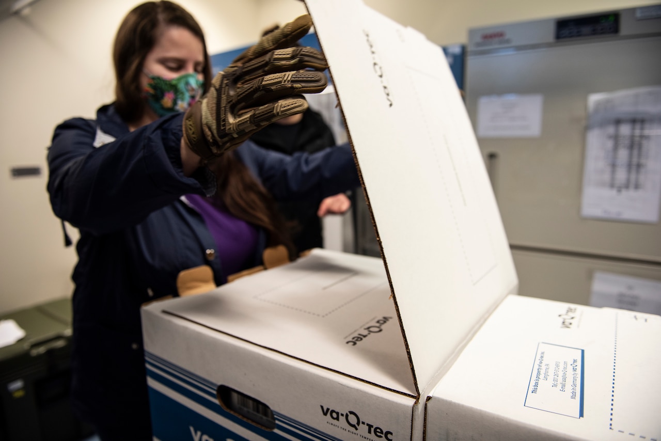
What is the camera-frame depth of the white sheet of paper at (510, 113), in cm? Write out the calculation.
Edge pixels: (476, 115), (542, 115)
True size parallel to the image plane ≈ 27.1 cm
Size in the image = 542 − 476 = 66 px
Focal length ≈ 380 px
Distance from the camera = focal length × true size / size in the image = 380 × 27.1 / 66 = 156.0 cm
